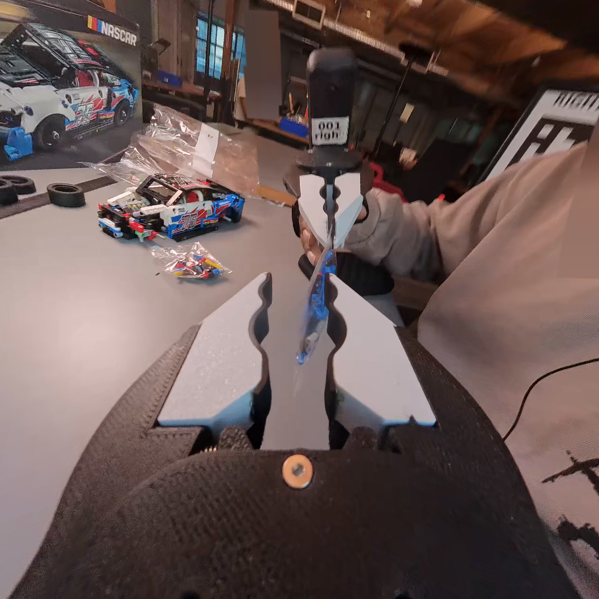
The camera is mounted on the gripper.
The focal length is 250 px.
range to the worktop at [65, 324]: 238 mm.
larger camera distance the partly built lego car at [172, 207] or point [245, 183]: Point [245, 183].
point [298, 343] z-depth: 307 mm.
point [69, 231] depth from viewpoint: 348 mm.
